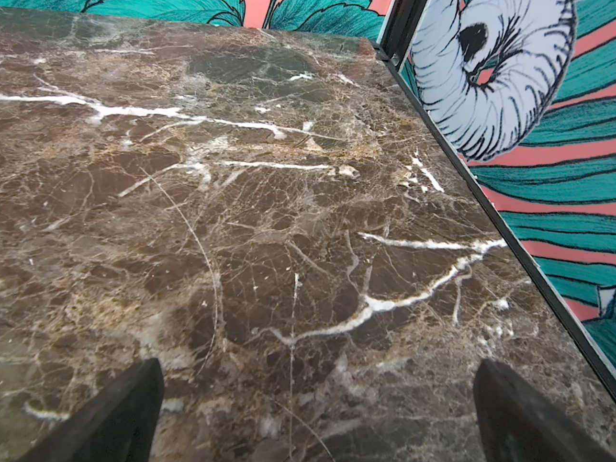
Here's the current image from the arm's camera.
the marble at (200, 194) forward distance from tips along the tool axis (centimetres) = 13.0
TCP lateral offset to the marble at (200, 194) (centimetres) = left 7.4
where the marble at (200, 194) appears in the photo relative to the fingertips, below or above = above
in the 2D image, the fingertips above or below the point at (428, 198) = below
